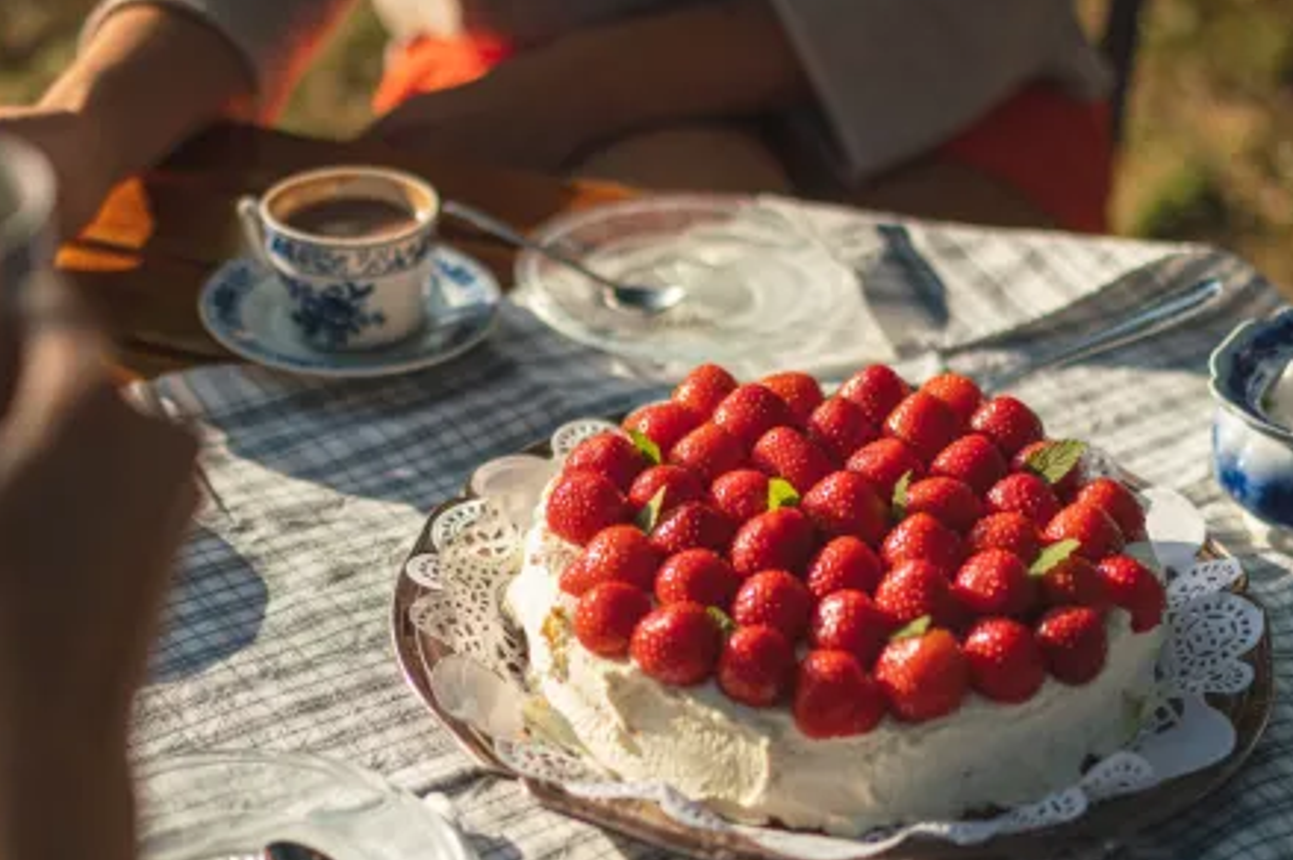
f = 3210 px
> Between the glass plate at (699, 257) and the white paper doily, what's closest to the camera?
The white paper doily
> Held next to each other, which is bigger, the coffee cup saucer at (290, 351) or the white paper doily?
The white paper doily
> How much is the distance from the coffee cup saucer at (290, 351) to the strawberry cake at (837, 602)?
0.4 m
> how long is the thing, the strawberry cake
0.2 m
